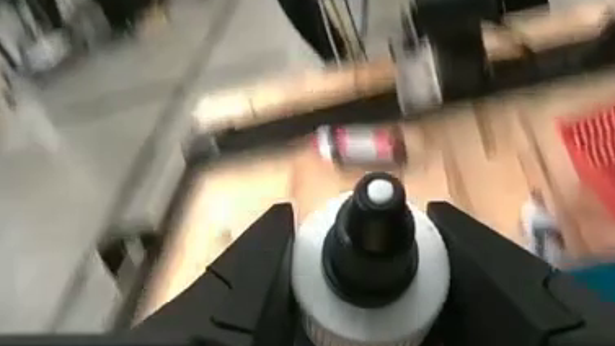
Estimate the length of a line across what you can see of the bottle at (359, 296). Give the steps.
Actual size ≈ 2.3 cm
Edges: (296, 296), (446, 296)
Size in the image = 446 - 296 = 150 px
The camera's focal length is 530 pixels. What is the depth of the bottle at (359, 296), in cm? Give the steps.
Depth = focal length × actual size / size in the image = 530 × 2.3 / 150 = 8.1 cm
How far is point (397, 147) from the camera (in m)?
0.559
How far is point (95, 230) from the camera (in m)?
2.214
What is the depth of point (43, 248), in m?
2.246
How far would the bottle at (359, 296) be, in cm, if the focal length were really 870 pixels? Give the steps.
Depth = focal length × actual size / size in the image = 870 × 2.3 / 150 = 13.3 cm
